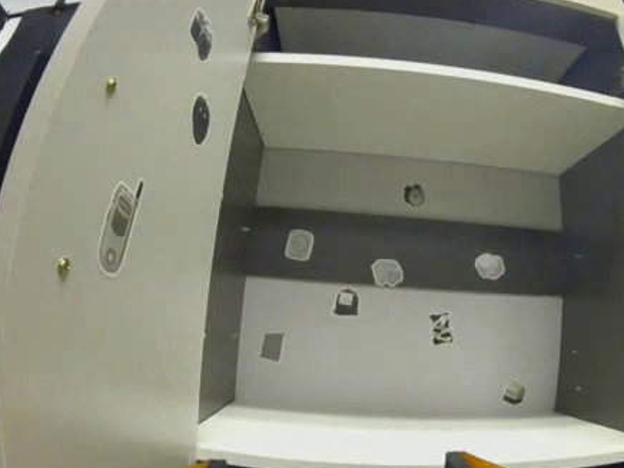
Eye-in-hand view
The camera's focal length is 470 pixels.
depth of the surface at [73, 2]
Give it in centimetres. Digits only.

108.0

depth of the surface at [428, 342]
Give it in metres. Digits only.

0.635

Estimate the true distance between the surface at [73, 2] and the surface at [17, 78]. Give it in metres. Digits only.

0.366

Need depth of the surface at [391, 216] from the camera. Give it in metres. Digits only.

0.664

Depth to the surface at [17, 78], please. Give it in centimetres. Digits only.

94.0

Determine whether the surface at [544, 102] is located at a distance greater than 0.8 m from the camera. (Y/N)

N.

